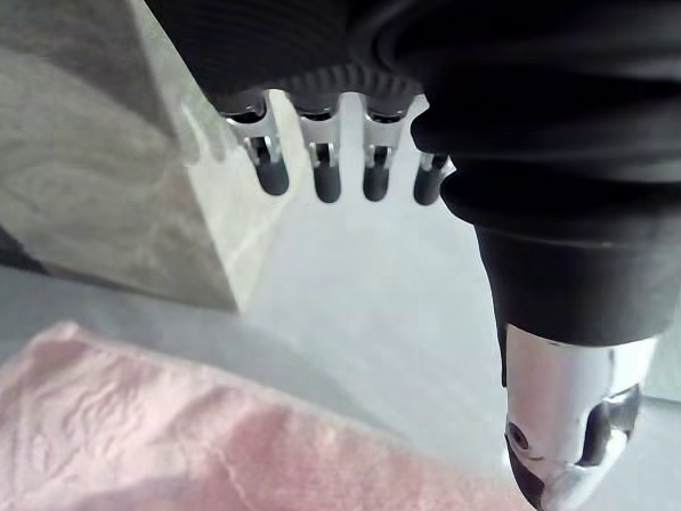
Operator: Is the point at (150,203) nearer the camera than the point at (288,469) is? Yes or no?
Robot: No.
Operator: What depth does the camera see the point at (294,428) at? Measure in m.
Robot: About 0.176 m.
Operator: Any idea how far the point at (434,471) is from the point at (9,114)? Measure in m.
Robot: About 0.262 m.
Operator: What is the depth value of the point at (653,127)? Measure in m.
Robot: About 0.042 m.
Operator: Say whether the point at (434,471) sits closer to the lens than the point at (116,35) does. Yes or no?
Robot: No.
Operator: Is the point at (9,114) out past 0.4 m from the camera? Yes or no?
Robot: No.
